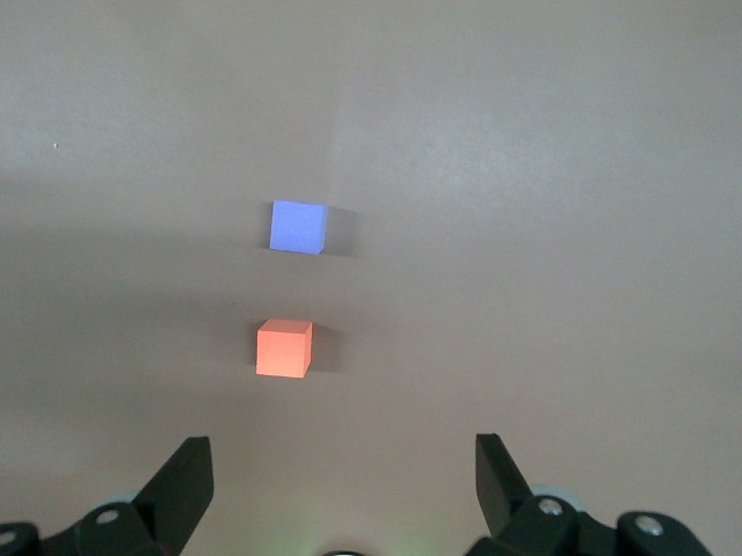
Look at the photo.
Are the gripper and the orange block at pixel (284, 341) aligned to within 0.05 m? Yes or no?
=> no
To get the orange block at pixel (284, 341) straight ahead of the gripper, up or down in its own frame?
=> down
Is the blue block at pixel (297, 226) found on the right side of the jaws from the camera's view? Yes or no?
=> no
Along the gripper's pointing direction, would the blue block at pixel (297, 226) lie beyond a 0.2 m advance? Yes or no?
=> yes
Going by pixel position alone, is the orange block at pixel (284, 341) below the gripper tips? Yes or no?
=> no
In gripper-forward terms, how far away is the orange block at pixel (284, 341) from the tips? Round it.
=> 41 cm
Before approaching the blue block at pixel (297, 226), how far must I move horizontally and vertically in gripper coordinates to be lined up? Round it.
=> left by 8 cm; up by 8 cm
